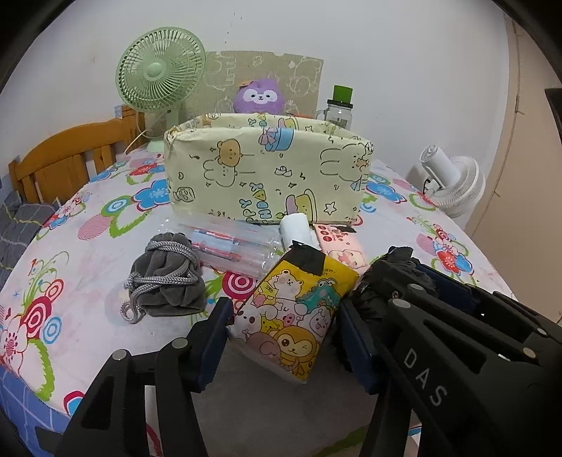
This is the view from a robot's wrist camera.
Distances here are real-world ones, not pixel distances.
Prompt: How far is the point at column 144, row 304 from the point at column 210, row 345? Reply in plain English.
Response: I get 6.8 centimetres.

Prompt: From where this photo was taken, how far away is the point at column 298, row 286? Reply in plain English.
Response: 11.7 centimetres.

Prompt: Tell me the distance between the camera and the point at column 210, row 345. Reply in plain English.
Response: Maybe 7.5 centimetres.

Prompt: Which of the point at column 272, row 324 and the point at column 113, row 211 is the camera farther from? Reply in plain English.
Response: The point at column 113, row 211 is farther.

